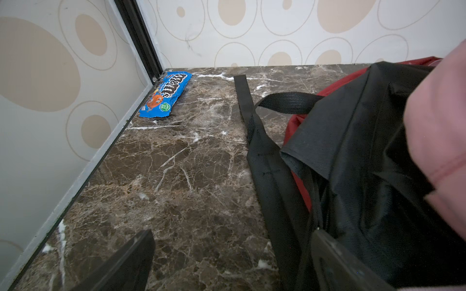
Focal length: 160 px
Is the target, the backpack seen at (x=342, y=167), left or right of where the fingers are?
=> right
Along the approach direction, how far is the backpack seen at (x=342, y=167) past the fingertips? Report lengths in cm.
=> roughly 4.9 centimeters
